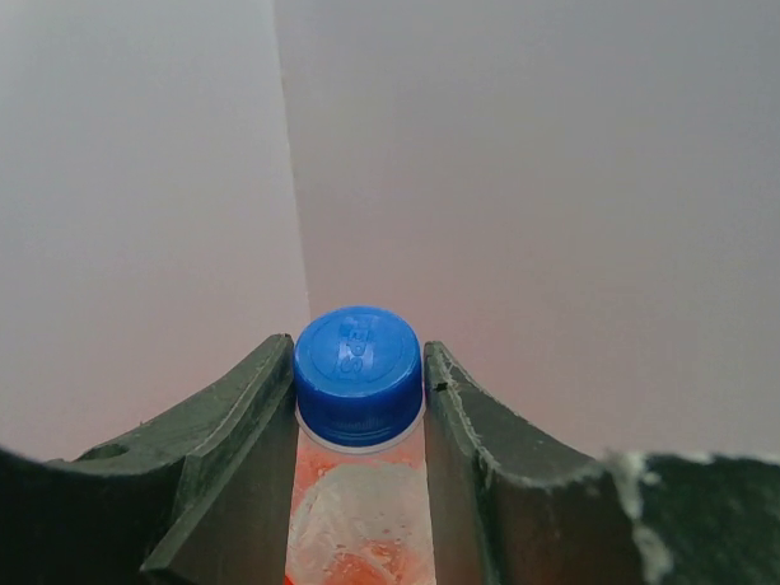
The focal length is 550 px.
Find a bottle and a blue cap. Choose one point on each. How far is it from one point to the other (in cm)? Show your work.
Bottle: at (342, 444), depth ~ 12.7 cm
Blue cap: at (356, 346), depth ~ 12.7 cm
Gap in the image plane ~ 2.3 cm
Depth gap = 12.7 - 12.7 = 0.0 cm
Straight-line distance = sqrt(gap in the image plane**2 + depth gap**2) = sqrt(2.3**2 + 0.0**2) = 2.3 cm
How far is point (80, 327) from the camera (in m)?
0.474
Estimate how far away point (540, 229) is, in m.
0.567
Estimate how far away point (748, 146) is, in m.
0.437
